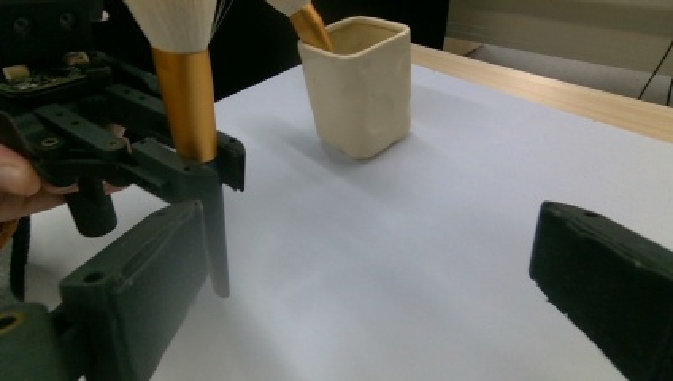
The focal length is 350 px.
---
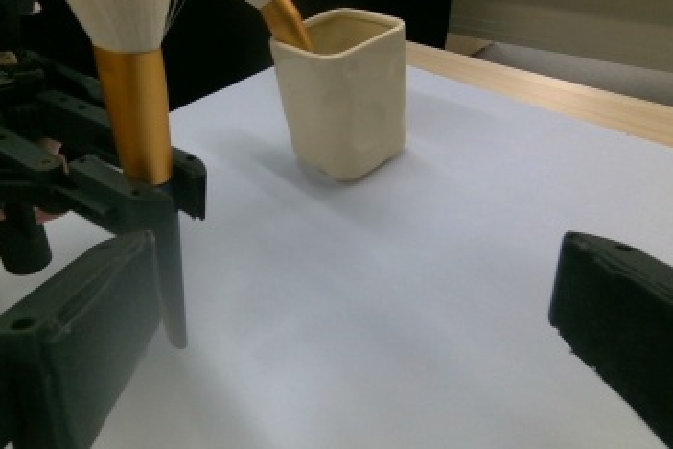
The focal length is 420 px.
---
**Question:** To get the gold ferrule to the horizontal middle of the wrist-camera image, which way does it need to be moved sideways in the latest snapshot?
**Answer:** right

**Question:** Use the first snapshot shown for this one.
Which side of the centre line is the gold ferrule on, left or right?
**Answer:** left

